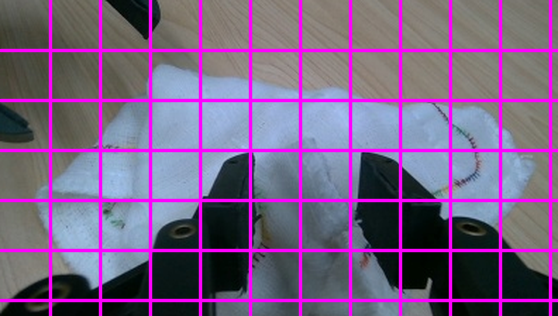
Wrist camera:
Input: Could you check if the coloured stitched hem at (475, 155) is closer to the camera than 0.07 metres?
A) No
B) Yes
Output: A)
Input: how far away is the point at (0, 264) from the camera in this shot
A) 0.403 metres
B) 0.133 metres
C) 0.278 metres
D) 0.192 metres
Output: B)
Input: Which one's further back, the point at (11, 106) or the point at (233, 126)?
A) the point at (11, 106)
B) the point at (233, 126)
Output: A)
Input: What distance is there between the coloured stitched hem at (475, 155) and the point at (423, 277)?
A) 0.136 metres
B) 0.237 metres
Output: A)
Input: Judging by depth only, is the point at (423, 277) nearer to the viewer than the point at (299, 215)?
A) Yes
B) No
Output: A)
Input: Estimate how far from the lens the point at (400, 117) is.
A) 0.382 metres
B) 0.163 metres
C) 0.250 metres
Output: B)
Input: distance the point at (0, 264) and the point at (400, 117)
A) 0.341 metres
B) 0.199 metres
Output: B)
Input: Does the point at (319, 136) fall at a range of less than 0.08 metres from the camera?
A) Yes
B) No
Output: B)
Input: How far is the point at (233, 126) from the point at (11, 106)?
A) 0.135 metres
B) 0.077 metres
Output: A)
